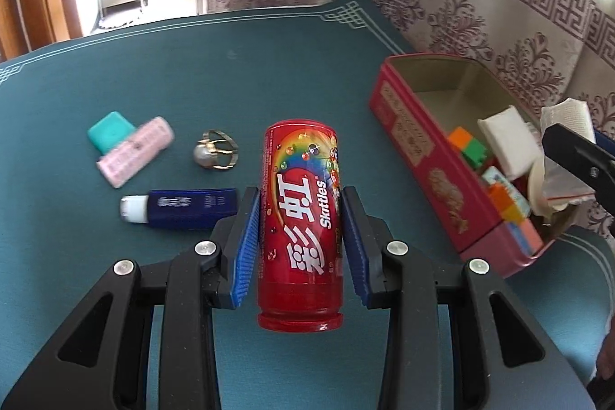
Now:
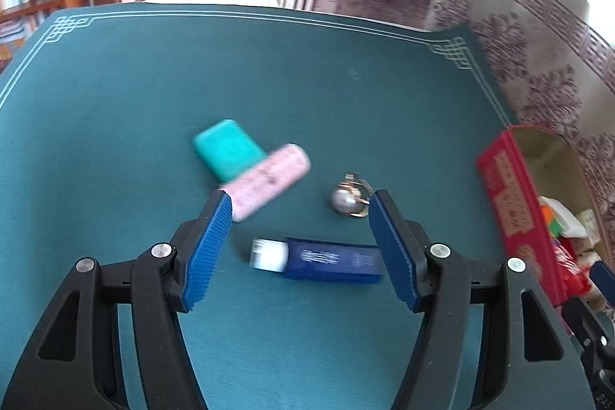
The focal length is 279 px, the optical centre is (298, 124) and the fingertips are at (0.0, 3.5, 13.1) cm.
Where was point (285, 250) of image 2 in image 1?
[145, 201]
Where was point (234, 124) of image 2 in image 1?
[117, 113]
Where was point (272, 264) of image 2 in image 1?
[137, 216]
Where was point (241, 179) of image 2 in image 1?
[114, 150]
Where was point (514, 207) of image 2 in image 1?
[410, 133]
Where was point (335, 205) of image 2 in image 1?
[197, 160]
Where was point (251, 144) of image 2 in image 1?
[128, 125]
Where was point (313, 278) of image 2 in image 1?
[176, 224]
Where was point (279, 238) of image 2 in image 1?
[143, 193]
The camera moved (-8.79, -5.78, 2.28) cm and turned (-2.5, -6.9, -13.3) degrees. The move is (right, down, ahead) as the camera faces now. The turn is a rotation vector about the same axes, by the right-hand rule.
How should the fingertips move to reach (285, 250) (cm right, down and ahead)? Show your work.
Same point in image 1: (145, 201)
Lens distortion: too large to triangulate
Depth by eye ≈ 16.4 cm
Right of the camera ≈ -0.8 cm
Down from the camera ≈ 8.0 cm
Offset = (right, down, depth) − fingertips = (-0.8, 8.0, 16.4) − (0.0, 3.5, 13.1) = (-0.8, 4.5, 3.3) cm
Would closing now pinch that exact spot? no
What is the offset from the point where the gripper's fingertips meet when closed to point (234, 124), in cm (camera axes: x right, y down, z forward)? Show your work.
Same point in image 1: (117, 113)
Lens distortion: too large to triangulate
Depth by eye ≈ 22.7 cm
Right of the camera = (x − centre x) × depth / focal length = (234 − 298) × 22.7 / 279 = -5.2 cm
Down from the camera = (y − centre y) × depth / focal length = (124 − 124) × 22.7 / 279 = 0.0 cm
Offset = (right, down, depth) − fingertips = (-5.2, 0.0, 22.7) − (0.0, 3.5, 13.1) = (-5.2, -3.5, 9.6) cm
Would closing now pinch that exact spot? no
